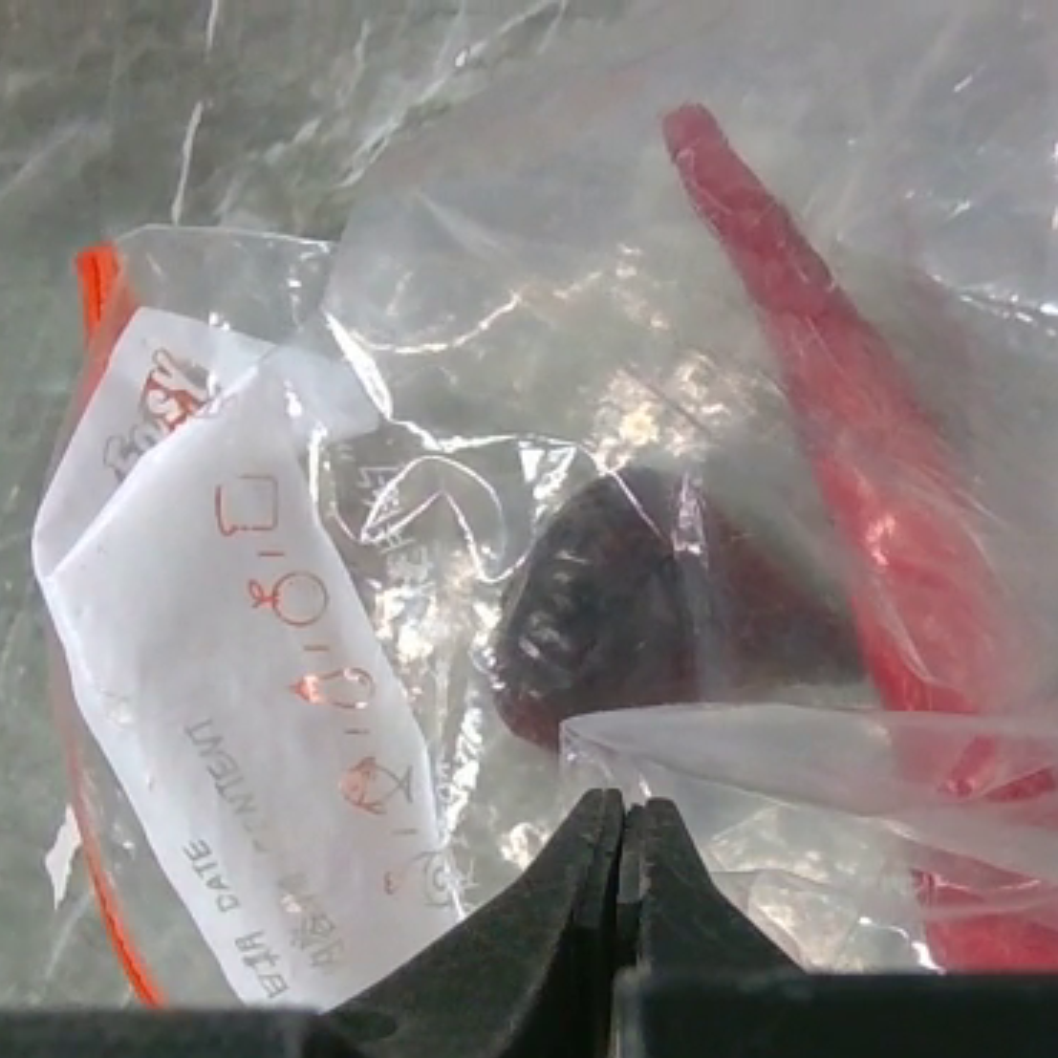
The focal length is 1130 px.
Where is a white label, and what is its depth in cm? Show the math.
Location: (233, 680)
Endpoints: (73, 685), (373, 635)
Size in the image = sqrt((373 - 73)^2 + (685 - 635)^2) = 304 px
Real size: about 4.6 cm
Distance = focal length * real size / size in the image = 1130 * 4.6 / 304 = 17.1 cm
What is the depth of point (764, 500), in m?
0.202
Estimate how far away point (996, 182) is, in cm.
18.8
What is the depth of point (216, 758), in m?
0.176
